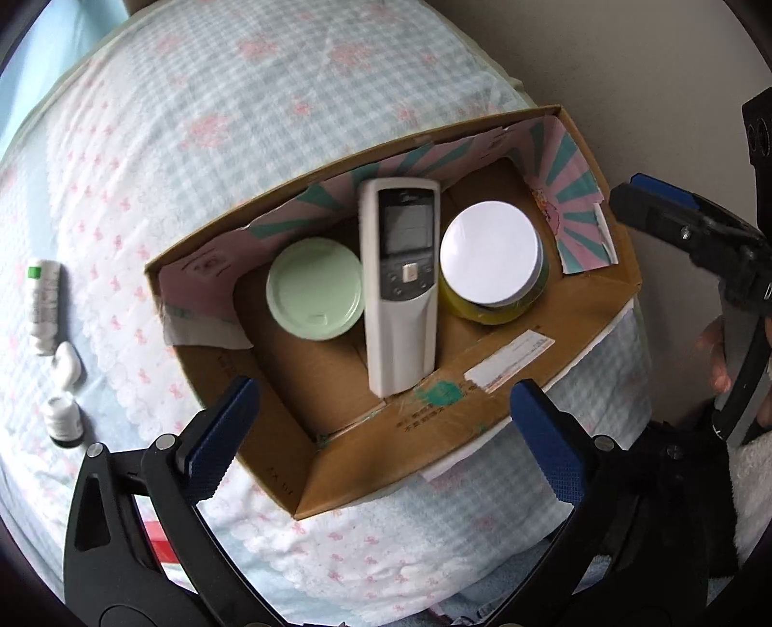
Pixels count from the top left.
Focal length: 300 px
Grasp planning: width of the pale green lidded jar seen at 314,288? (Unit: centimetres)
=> Somewhere near 6.6 centimetres.
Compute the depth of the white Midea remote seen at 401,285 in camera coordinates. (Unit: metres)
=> Roughly 0.199 metres from the viewpoint.
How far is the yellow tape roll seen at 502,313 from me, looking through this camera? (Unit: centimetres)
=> 21.6 centimetres from the camera.
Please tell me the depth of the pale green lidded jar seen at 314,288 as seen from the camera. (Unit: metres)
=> Maybe 0.197 metres.
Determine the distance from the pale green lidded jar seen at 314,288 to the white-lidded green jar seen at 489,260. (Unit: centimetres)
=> That's roughly 11.6 centimetres.
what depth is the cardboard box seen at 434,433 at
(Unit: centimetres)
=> It's roughly 16.9 centimetres from the lens.
